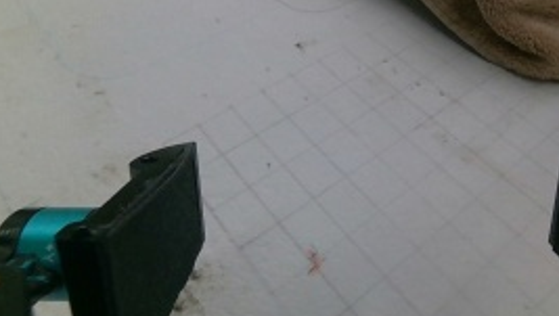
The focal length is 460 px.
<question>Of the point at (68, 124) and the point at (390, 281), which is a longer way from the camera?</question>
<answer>point at (68, 124)</answer>
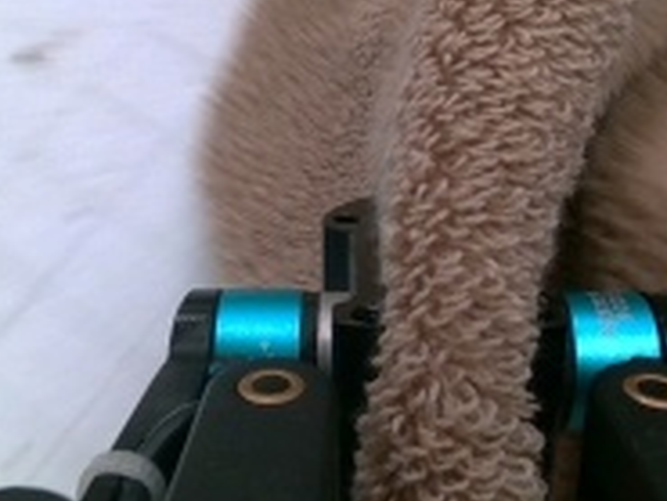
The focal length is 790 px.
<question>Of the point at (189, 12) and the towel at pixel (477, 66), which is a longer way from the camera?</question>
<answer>point at (189, 12)</answer>
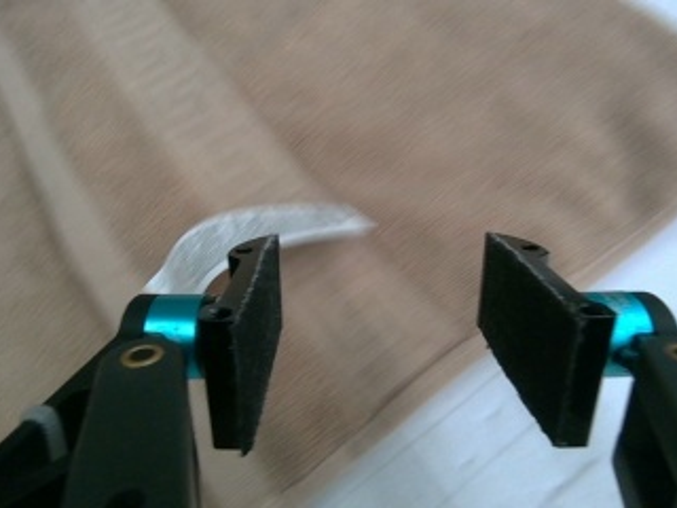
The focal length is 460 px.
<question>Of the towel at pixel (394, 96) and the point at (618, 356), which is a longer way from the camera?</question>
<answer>towel at pixel (394, 96)</answer>
